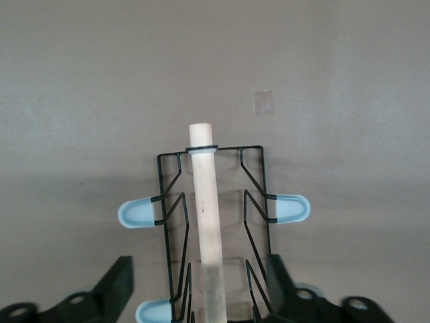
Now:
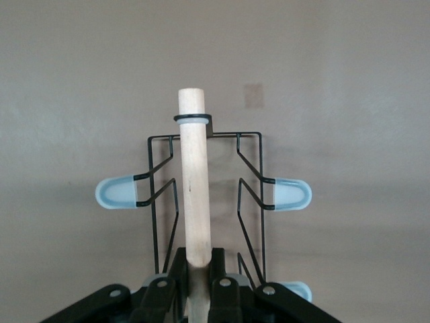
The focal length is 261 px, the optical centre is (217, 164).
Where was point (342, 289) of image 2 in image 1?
[345, 291]
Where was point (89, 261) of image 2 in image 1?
[100, 260]
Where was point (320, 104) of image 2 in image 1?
[328, 112]
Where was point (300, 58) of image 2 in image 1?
[310, 65]
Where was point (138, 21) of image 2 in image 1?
[151, 25]
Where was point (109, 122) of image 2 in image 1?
[121, 125]
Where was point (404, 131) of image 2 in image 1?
[410, 140]
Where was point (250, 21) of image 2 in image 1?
[262, 28]
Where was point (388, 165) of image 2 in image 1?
[393, 173]
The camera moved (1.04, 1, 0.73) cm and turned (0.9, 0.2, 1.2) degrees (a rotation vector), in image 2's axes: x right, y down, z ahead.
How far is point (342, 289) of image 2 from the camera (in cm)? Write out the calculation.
In image 1: (345, 291)
Lens distortion: small
Without the rotation = (345, 291) rotated by (-0.9, -0.2, -1.2) degrees = (348, 293)
Parallax in x = 348 - 342 = 6 px, too small to triangulate
Depth by eye ~ 32.2 cm
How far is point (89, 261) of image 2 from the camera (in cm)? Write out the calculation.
In image 1: (100, 260)
Lens distortion: small
Without the rotation = (100, 260) rotated by (-0.9, -0.2, -1.2) degrees = (100, 267)
Parallax in x = 100 - 89 = 11 px
Pixels from centre = 100 - 217 = -117 px
Depth = (focal length * move right - pixels from centre * move ahead) / parallax = (261 * 1.04 - (-117) * 0.73) / 11 = (271.44 - (-85.41)) / 11 = 356.85 / 11 = 32.4 cm
